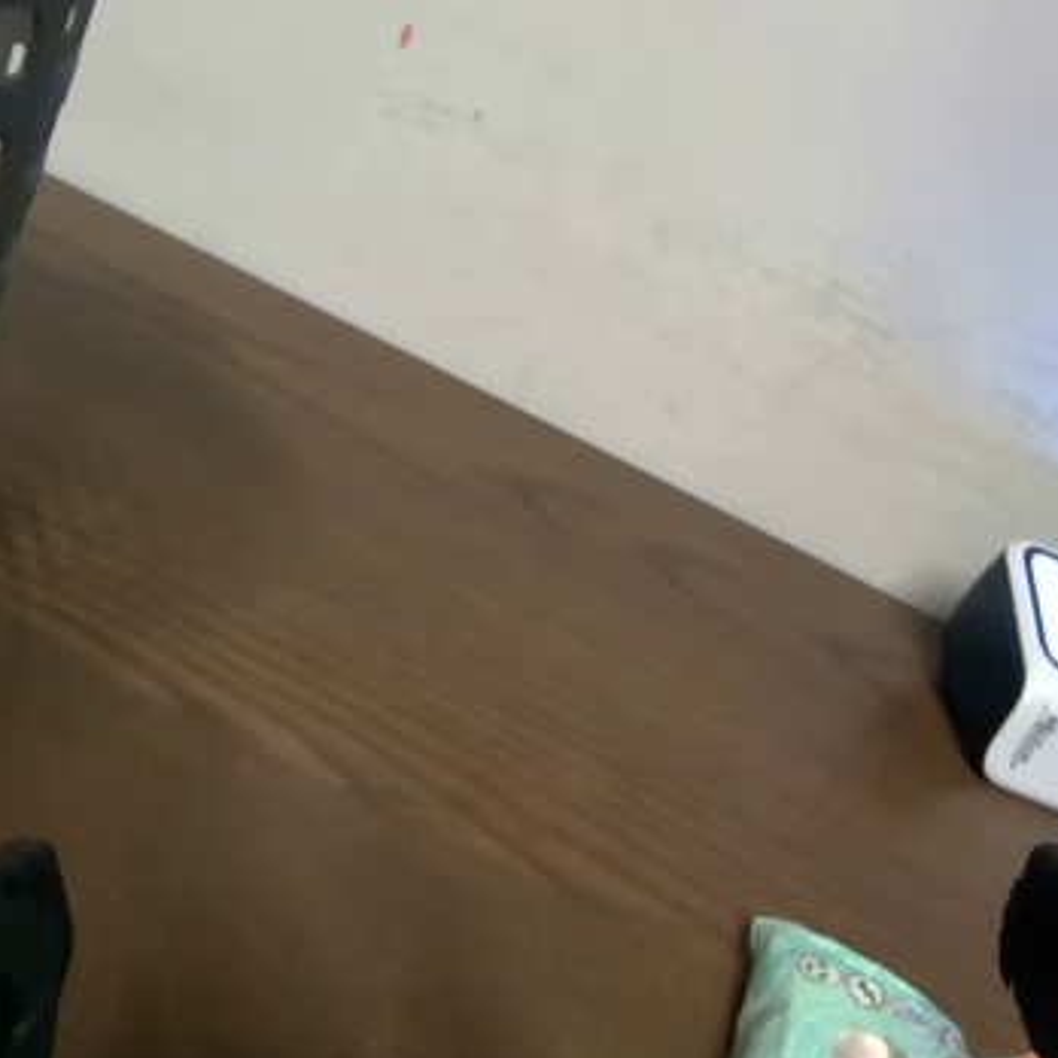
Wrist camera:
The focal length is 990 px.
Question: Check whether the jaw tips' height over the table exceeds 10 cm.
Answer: Yes.

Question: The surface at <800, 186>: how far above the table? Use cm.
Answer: 18.6 cm.

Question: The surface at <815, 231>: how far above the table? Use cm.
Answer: 16.9 cm.

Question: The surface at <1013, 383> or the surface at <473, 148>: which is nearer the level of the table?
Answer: The surface at <473, 148>.

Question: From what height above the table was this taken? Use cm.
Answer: 24.0 cm.

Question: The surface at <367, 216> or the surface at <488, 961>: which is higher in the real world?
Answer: The surface at <367, 216>.

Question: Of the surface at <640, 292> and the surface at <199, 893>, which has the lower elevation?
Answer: The surface at <199, 893>.

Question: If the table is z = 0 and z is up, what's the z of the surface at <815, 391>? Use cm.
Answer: 9.1 cm.

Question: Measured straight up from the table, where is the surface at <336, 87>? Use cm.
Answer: 12.0 cm.

